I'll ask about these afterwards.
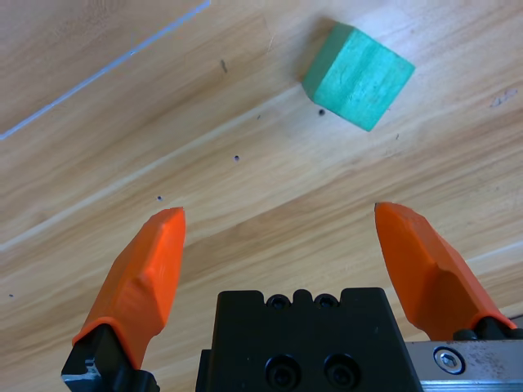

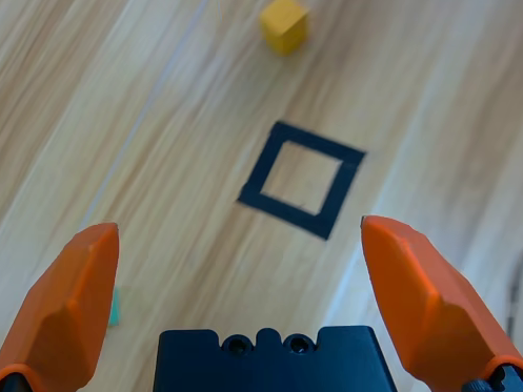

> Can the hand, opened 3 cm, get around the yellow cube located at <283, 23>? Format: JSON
{"result": false}
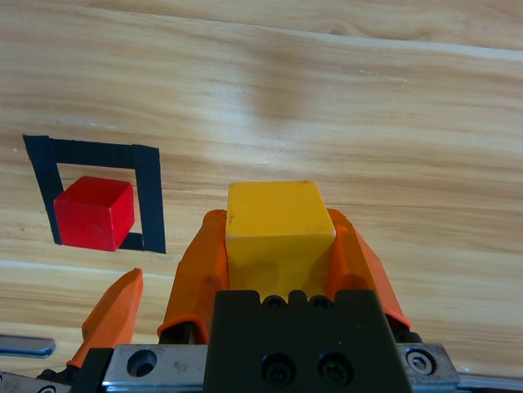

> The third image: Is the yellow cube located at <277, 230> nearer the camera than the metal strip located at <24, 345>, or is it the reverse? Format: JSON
{"result": "yellow cube"}
